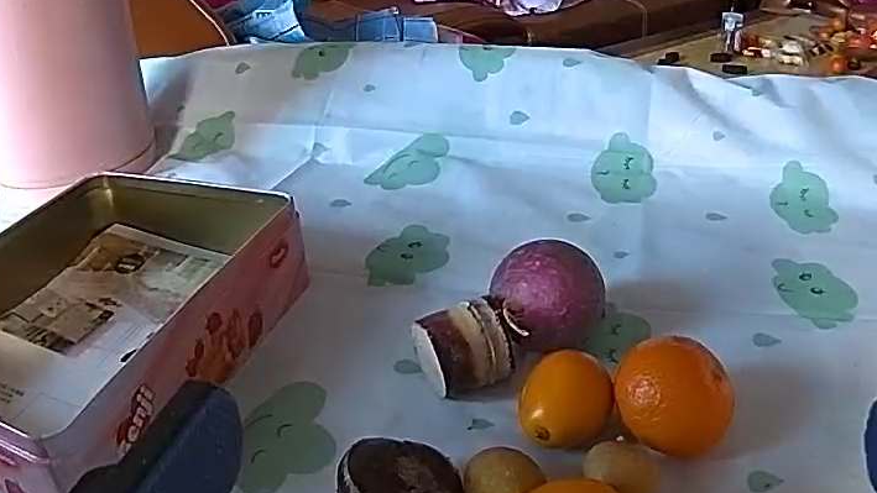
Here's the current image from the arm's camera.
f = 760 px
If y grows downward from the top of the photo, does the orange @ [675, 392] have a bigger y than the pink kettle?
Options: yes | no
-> yes
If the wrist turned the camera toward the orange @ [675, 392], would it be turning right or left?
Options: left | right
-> right
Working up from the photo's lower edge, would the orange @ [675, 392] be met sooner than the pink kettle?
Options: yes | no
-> yes
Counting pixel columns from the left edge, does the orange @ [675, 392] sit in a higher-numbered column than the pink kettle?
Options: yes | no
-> yes
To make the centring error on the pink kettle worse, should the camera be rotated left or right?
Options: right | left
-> right
